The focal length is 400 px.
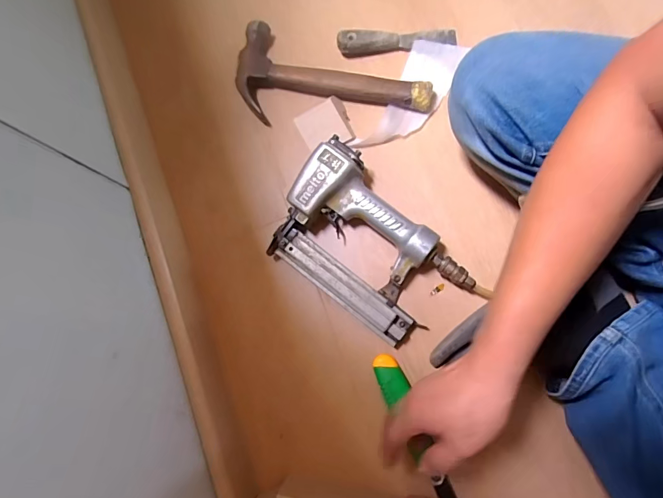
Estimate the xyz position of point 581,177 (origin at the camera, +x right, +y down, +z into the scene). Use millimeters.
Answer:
(197, -56, 299)

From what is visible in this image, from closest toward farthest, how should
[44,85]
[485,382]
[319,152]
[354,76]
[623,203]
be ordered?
[623,203], [485,382], [319,152], [354,76], [44,85]

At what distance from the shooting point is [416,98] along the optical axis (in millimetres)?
564

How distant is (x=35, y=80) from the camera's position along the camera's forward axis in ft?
2.548

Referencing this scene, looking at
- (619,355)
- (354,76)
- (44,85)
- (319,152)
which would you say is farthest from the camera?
(44,85)

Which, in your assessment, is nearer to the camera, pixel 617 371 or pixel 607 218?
pixel 607 218

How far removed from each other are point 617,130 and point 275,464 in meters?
0.505

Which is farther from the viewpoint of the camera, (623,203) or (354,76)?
(354,76)

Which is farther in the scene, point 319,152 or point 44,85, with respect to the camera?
point 44,85

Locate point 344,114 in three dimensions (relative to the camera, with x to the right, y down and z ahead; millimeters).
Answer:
(21, -199, 593)

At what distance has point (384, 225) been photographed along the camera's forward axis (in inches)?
20.18

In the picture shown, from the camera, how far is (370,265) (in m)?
0.550

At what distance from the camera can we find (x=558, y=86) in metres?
0.383

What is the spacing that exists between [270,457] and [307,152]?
40.5cm

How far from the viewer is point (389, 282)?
1.725 feet

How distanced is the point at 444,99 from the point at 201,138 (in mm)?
368

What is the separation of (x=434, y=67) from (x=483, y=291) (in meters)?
0.355

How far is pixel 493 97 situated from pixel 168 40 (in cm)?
56.0

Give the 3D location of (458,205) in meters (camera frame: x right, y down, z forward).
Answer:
(0.182, -0.063, 0.559)

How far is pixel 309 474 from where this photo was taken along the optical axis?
1.643 feet

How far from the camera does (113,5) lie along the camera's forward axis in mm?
666

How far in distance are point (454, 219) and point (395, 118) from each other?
17.4 centimetres

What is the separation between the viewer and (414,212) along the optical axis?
55.8 centimetres
